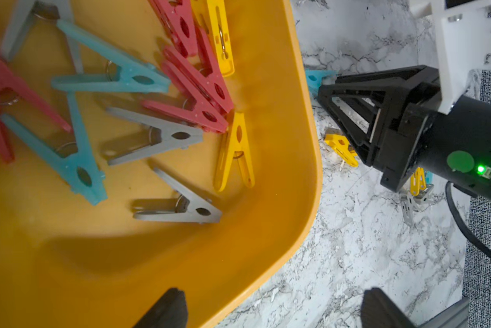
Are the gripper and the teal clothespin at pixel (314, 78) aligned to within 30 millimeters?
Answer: Nope
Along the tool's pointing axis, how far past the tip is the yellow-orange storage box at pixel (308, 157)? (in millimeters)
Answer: 88 millimeters more.
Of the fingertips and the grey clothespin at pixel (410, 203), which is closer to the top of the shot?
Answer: The grey clothespin at pixel (410, 203) is closer to the top edge than the fingertips.
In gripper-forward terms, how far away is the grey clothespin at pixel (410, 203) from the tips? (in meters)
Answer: 0.247 meters more.
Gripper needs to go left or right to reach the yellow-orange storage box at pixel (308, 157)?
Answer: It's right for the yellow-orange storage box at pixel (308, 157).
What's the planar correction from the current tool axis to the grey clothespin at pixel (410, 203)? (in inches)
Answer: The in-plane displacement from the gripper axis to the grey clothespin at pixel (410, 203) amounts to 8.3 inches to the right and 5.8 inches down.
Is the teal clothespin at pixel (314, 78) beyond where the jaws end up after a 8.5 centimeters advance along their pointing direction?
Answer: Yep
